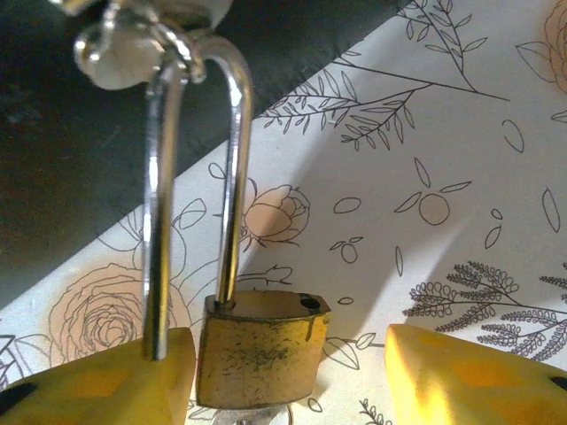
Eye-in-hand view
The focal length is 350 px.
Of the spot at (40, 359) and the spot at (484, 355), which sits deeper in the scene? The spot at (40, 359)
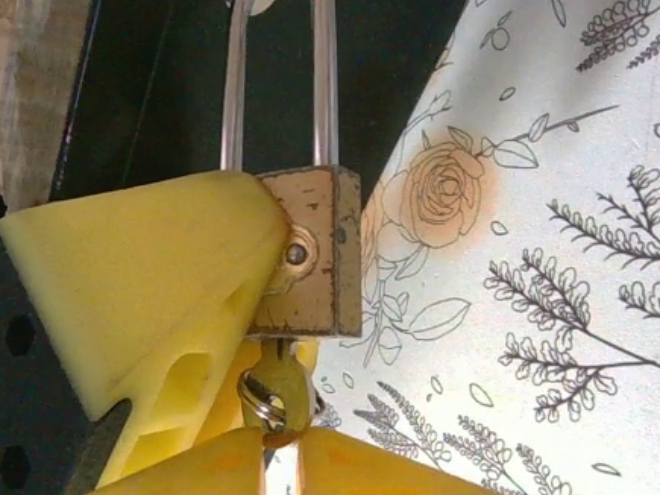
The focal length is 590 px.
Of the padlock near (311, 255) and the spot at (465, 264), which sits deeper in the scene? The spot at (465, 264)
